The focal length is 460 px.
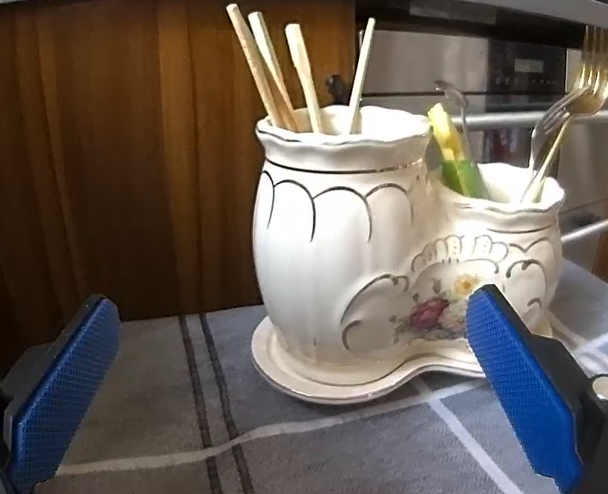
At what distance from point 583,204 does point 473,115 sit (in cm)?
40.3

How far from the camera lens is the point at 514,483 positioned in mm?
188

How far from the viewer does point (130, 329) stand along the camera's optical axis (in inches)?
12.21

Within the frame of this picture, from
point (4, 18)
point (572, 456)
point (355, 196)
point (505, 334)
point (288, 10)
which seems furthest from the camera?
point (288, 10)

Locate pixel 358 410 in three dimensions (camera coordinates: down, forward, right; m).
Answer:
(0.094, 0.248, 0.031)

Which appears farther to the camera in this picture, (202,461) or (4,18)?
(4,18)

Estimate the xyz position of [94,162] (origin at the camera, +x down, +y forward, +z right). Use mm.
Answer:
(-79, 419, -210)

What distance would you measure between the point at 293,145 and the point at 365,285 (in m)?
0.069

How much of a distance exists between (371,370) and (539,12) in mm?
560

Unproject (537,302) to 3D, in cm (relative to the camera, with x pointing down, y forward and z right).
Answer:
(3.3, 22.0, 12.3)

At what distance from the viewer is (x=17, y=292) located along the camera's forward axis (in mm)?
439

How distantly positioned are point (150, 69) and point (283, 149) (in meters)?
0.282

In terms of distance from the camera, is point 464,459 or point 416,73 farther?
point 416,73

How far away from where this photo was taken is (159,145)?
1.433ft

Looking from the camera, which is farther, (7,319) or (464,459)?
(7,319)

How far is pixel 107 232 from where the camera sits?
45.3cm

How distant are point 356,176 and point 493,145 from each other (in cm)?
49.7

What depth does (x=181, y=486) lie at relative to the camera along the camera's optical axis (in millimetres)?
193

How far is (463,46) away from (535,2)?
5.47 inches

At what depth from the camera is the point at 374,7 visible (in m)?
0.486

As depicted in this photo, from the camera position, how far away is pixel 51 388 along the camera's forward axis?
2.88 inches

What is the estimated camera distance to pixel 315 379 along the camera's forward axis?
0.238m

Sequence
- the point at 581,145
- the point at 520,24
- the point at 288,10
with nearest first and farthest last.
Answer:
the point at 288,10, the point at 520,24, the point at 581,145
